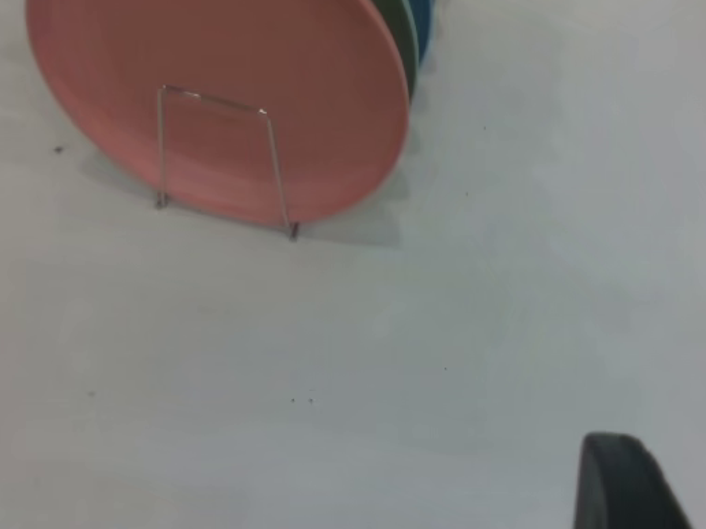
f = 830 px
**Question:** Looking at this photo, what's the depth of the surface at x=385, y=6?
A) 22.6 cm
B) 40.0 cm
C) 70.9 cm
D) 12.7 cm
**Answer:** B

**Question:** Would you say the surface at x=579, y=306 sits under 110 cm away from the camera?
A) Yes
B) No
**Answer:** A

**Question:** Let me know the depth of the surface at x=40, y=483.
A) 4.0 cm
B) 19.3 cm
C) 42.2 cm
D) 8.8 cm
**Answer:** C

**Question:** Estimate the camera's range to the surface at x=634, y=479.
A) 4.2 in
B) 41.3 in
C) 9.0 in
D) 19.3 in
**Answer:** A

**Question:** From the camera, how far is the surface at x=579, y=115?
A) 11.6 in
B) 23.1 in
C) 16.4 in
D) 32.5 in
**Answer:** B

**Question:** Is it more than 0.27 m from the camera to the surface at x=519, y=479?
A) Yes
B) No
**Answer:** A

